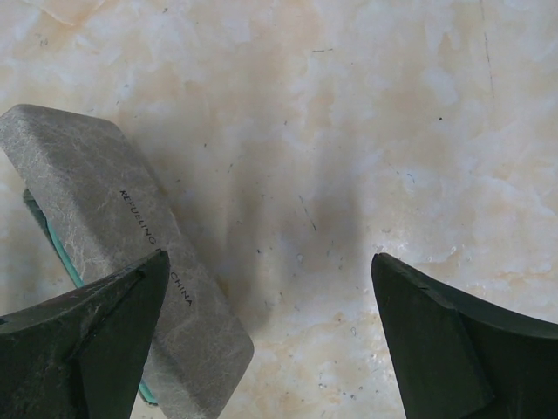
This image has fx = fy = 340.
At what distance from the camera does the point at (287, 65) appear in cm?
21.0
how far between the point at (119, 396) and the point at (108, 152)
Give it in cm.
13.6
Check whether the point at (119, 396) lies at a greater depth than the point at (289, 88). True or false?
false
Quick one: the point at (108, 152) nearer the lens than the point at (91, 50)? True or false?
true
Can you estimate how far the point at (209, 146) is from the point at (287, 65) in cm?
6.9
